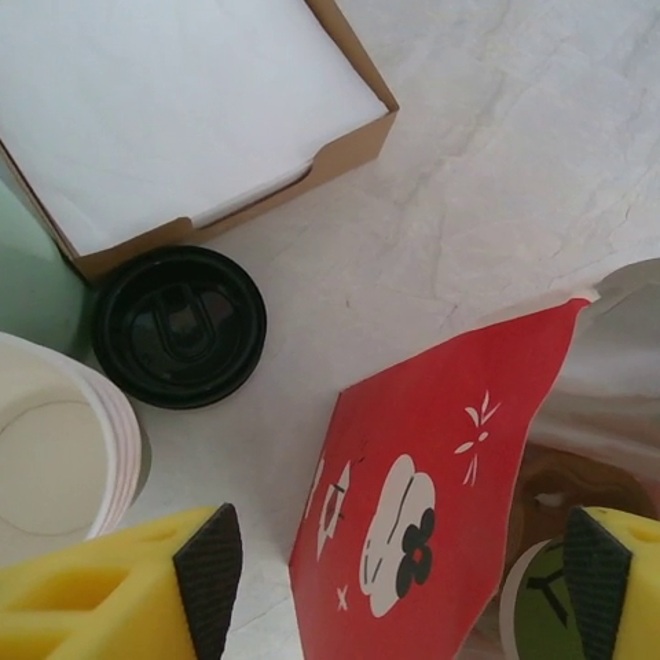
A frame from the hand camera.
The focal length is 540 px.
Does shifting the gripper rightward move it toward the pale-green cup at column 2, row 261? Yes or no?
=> no
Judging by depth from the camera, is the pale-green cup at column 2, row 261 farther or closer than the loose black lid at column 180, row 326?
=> closer
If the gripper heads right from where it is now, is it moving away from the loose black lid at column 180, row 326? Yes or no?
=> yes
